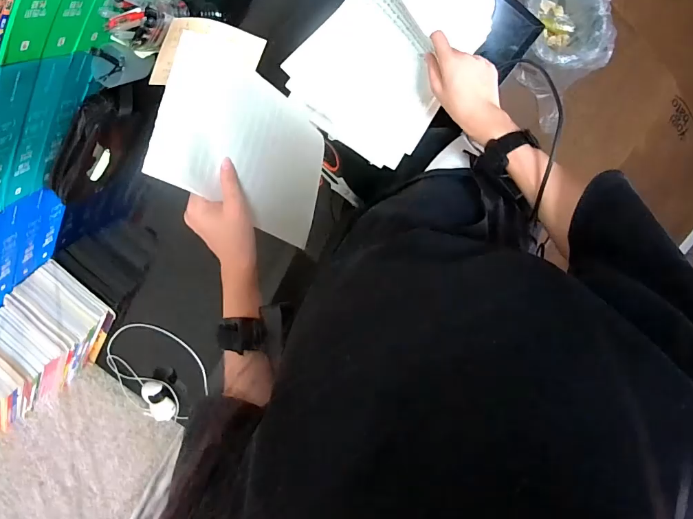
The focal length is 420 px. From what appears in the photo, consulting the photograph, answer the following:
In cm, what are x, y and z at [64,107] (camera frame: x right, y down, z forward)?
(-48.1, -24.8, 56.8)

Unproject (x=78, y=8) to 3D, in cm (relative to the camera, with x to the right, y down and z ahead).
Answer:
(-36.8, -34.0, 41.8)

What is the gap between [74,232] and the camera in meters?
0.971

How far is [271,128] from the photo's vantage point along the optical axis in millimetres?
518

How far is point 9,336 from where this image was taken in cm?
72.2

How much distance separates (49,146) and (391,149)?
23.79 inches

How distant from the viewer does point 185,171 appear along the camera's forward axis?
0.399 m

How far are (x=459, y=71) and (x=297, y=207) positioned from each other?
28.0cm

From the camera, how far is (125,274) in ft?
3.655

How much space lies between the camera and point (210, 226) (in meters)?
0.439

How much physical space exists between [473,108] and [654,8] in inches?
49.48

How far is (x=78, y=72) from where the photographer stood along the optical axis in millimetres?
532

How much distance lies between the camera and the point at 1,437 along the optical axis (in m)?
0.745

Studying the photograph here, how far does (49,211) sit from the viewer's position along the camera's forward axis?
0.733m

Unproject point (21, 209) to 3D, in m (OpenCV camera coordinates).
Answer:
(-0.617, -0.075, 0.627)
